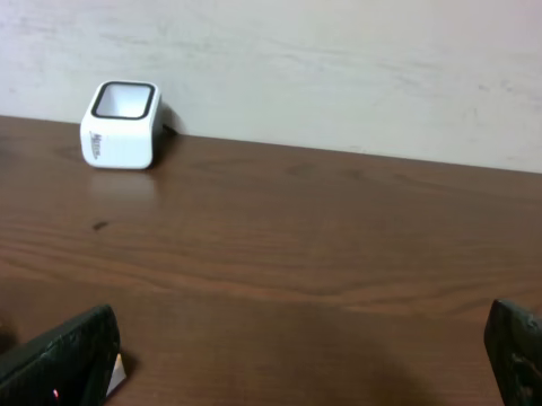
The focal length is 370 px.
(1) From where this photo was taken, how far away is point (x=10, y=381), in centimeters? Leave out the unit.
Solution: 6.6
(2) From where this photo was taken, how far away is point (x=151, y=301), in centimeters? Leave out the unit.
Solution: 31.2
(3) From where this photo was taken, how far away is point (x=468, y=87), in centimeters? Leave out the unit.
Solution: 54.0
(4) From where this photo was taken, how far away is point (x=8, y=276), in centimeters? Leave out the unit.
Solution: 32.5
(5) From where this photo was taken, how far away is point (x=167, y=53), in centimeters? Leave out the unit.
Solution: 56.0
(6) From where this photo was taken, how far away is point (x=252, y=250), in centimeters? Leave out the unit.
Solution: 37.5
